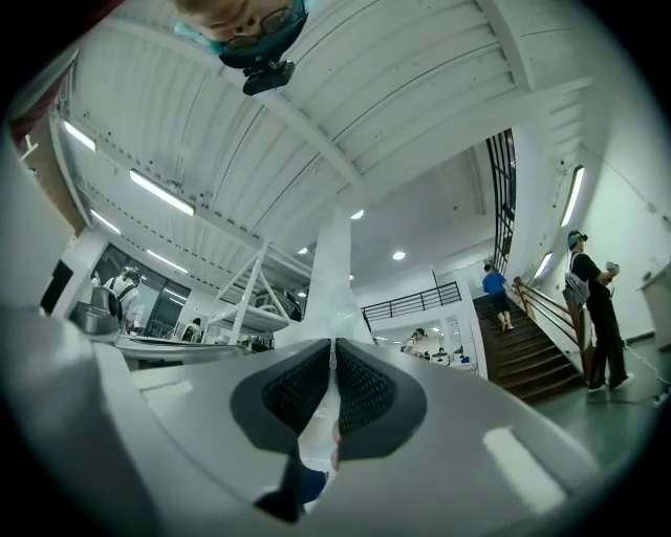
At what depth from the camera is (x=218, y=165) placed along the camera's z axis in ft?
4.96

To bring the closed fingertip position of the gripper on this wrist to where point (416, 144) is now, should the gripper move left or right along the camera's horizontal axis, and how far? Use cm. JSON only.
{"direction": "right", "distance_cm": 78.4}

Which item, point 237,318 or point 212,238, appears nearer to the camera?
point 237,318

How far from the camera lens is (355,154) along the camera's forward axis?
1460 millimetres

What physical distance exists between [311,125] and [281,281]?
1.54 metres

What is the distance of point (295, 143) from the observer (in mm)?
1384

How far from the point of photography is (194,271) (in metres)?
3.82

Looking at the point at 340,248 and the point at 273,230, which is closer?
the point at 340,248

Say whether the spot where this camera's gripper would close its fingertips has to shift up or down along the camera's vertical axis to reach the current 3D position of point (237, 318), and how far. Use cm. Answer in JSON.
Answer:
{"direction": "down", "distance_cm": 28.5}

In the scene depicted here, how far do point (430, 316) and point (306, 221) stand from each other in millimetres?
5572

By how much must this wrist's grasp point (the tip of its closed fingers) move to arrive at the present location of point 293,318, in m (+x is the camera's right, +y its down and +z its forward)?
(-0.353, 0.416, 1.125)

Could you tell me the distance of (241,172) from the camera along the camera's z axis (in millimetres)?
1628

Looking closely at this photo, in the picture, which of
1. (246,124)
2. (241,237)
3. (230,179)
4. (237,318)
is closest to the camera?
(237,318)

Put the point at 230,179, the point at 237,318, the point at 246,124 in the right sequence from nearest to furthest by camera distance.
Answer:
the point at 237,318
the point at 246,124
the point at 230,179

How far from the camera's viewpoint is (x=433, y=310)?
5281 millimetres

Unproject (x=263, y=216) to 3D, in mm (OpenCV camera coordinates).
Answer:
(-1101, -671, 2215)

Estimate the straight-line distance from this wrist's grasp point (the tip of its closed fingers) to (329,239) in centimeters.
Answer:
137.2

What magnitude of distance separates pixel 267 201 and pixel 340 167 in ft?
3.78

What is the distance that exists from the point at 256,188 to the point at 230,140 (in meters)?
0.67

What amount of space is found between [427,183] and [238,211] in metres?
5.00

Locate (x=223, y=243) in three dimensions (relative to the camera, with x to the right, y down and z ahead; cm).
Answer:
(-228.0, -34.9, 279.4)

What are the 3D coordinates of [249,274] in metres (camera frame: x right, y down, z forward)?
(-0.859, 0.128, 1.431)

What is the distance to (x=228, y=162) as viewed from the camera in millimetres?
1495

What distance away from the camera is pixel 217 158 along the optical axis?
144.4cm

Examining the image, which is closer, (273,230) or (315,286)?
(315,286)

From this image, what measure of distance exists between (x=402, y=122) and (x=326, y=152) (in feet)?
2.57

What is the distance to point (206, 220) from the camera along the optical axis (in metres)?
2.03
